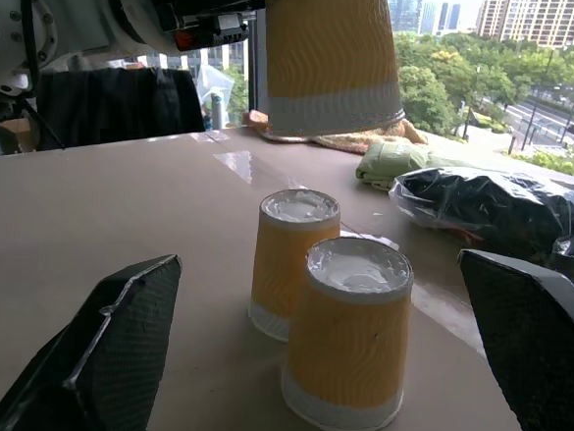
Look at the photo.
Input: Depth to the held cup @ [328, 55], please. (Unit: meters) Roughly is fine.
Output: 0.17
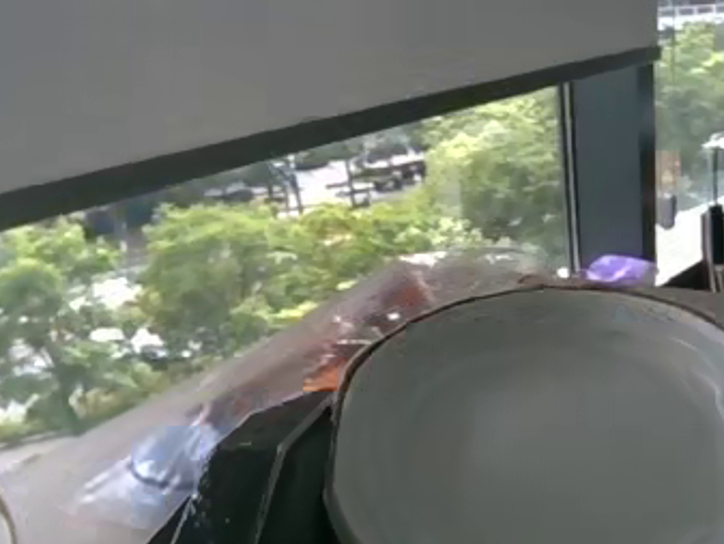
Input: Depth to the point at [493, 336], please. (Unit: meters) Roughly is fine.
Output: 0.10
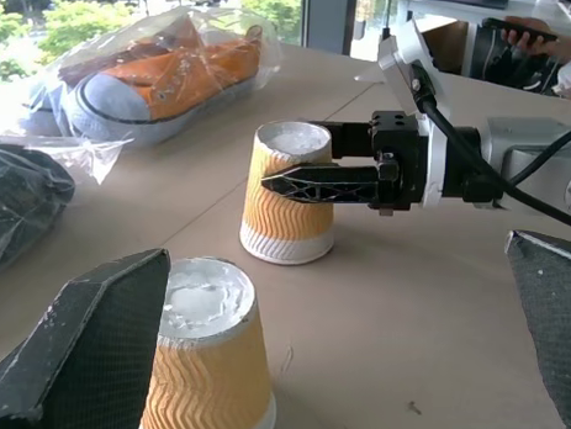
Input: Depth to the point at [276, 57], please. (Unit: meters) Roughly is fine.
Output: 0.61
